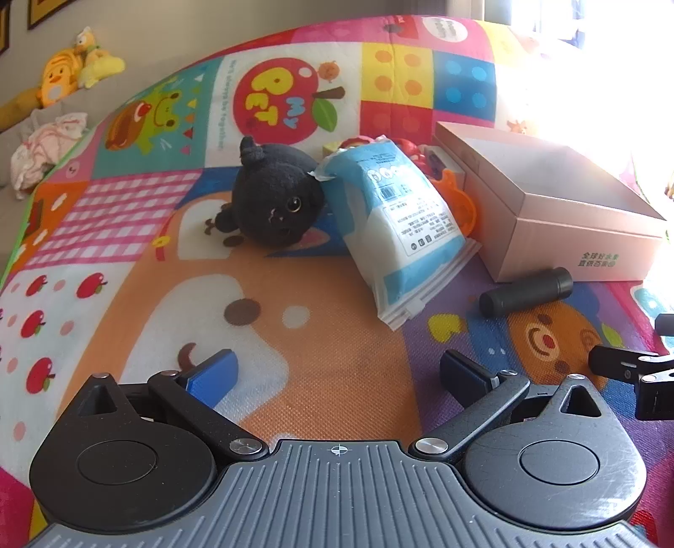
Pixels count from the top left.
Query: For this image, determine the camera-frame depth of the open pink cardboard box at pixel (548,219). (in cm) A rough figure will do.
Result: It's about 17 centimetres away.
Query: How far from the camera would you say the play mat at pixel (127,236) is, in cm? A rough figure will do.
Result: The depth is 25 centimetres.
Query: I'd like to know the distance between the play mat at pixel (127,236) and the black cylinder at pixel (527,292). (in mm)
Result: About 336 millimetres, straight-line.
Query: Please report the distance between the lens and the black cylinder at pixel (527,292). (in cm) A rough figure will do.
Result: 17 centimetres from the camera.
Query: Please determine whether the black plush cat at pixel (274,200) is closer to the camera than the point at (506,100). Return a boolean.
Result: true
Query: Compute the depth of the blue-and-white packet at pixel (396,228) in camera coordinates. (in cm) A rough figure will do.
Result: Roughly 17 centimetres from the viewpoint.
